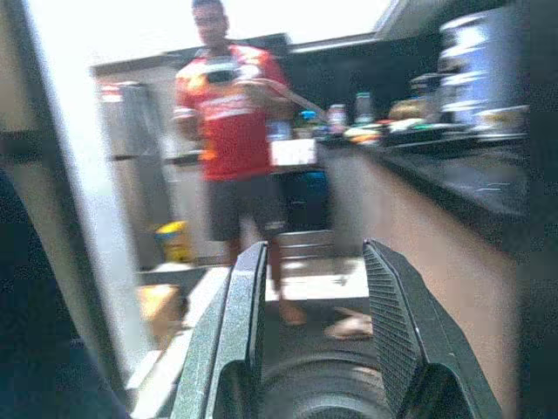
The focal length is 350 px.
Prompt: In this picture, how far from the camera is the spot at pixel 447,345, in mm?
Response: 67 mm from the camera.

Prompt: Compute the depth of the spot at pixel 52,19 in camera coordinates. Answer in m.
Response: About 0.958 m.

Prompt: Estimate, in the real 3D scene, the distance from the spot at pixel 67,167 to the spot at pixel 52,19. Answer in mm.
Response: About 400 mm, straight-line.

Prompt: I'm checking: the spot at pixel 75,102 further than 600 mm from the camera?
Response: Yes.

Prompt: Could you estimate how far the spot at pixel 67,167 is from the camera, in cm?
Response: 97.5 cm, roughly.

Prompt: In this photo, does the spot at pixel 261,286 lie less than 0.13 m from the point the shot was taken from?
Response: Yes.

